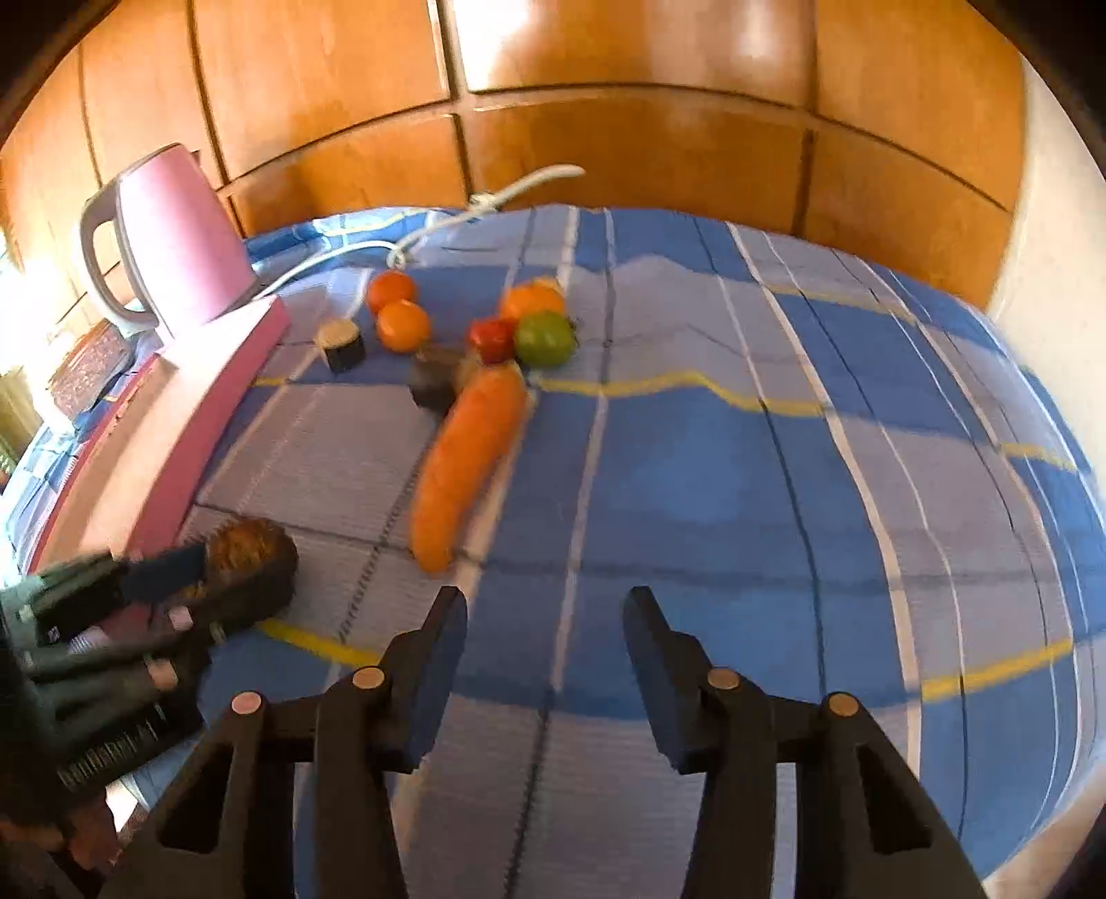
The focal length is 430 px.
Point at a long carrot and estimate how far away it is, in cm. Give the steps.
Location: (482, 426)
Opposite edges: (431, 447), (488, 476)
Span in the image = √((488 − 431)² + (476 − 447)²) = 64 px
Actual span ≈ 2.7 cm
Distance = focal length × actual span / span in the image = 430 × 2.7 / 64 = 18.1 cm
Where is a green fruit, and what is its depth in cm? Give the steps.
Location: (543, 338)
Opposite edges: (514, 339), (576, 339)
Span in the image = 576 − 514 = 62 px
Actual span ≈ 3.4 cm
Distance = focal length × actual span / span in the image = 430 × 3.4 / 62 = 23.6 cm
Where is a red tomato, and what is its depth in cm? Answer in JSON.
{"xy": [489, 335], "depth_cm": 23.3}
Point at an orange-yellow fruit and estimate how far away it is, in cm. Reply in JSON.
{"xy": [389, 285], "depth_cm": 27.1}
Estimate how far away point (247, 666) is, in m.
0.129
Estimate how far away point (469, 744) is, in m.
0.113
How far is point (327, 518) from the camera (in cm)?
17.5
